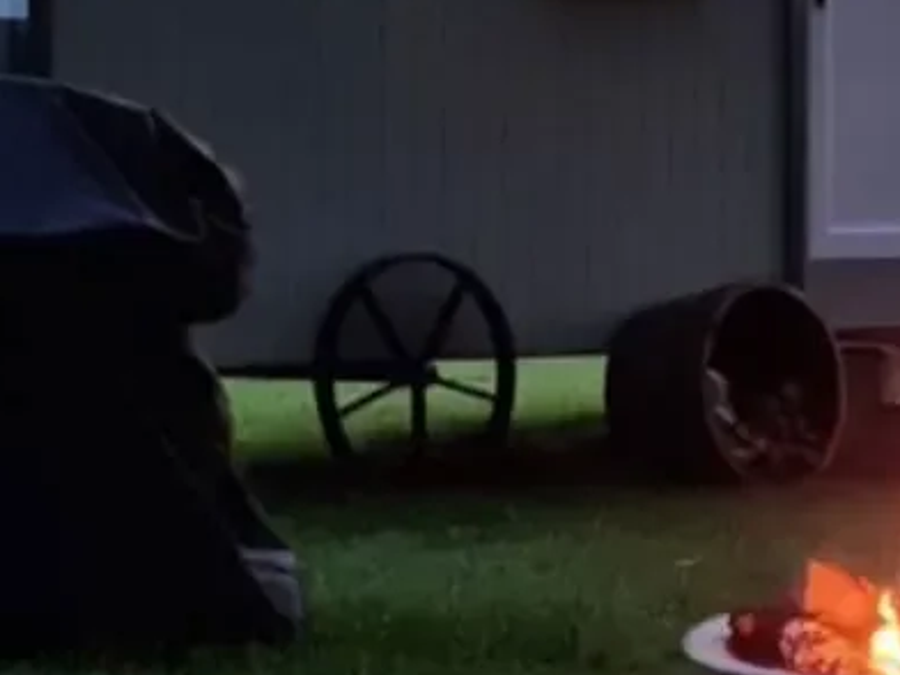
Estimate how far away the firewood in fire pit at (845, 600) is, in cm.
293.6
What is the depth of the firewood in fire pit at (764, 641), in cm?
288.7
